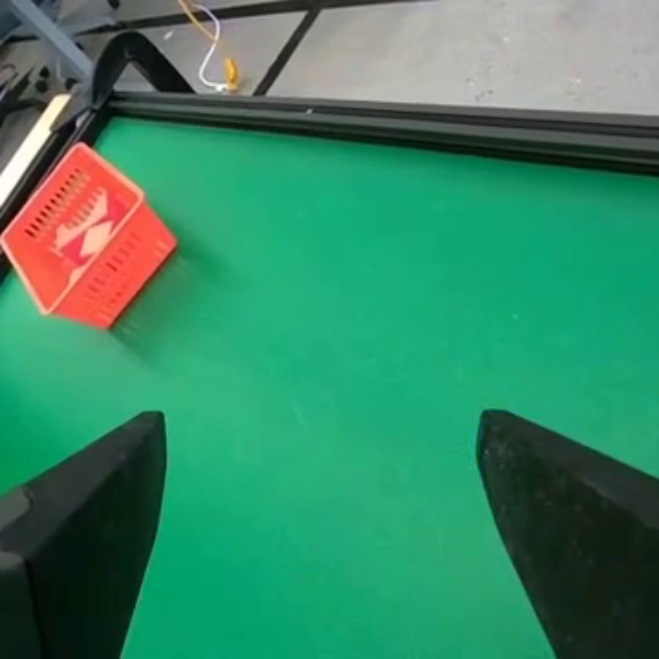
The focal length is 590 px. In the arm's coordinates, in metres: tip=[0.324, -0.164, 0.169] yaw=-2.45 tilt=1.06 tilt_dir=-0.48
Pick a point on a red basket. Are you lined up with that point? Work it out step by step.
Red basket: pixel (86, 233)
Spot straight below the gripper: (540, 574)
Gap right in the image ≈ -0.272 m
Gap up in the image ≈ 0.281 m
Image right, in the arm's axes = (cos(yaw), sin(yaw)) = (cos(-2.45), sin(-2.45)) = (-0.770, -0.638)
Image up, in the arm's axes = (-sin(yaw), cos(yaw)) = (0.638, -0.770)
Move = gap right × image right + gap up × image up = -0.272 × (-0.770, -0.638) + 0.281 × (0.638, -0.770) = (0.389, -0.043) m
New position = tip + move = (0.324, -0.164) + (0.389, -0.043) = (0.713, -0.207) m
Distance to move = √(0.389² + (-0.043)²) = 0.391 m
Lined up (within 0.02 m)? 0.391 ≥ 0.02, so no
